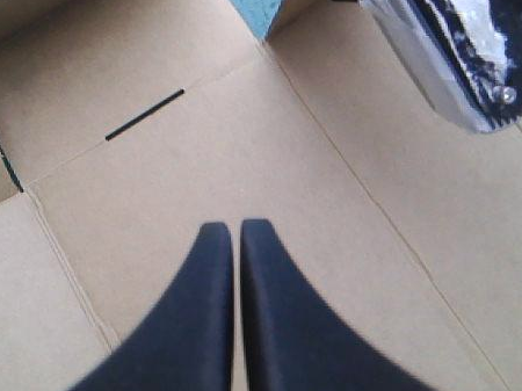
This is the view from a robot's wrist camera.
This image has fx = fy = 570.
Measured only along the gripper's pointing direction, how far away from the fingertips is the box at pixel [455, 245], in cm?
19.0
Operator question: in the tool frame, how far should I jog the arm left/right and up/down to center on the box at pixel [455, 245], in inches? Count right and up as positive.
(+5.3, -4.8)
